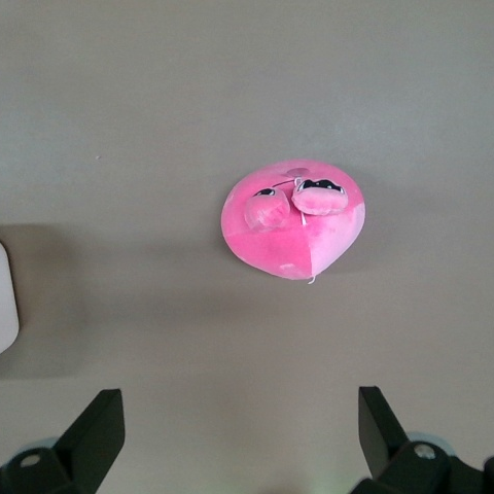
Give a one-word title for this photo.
Plushie
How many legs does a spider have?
A spider has eight legs.
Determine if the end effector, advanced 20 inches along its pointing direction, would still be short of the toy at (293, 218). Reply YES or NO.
NO
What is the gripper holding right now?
Nothing, it's empty
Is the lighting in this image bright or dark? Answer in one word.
Bright
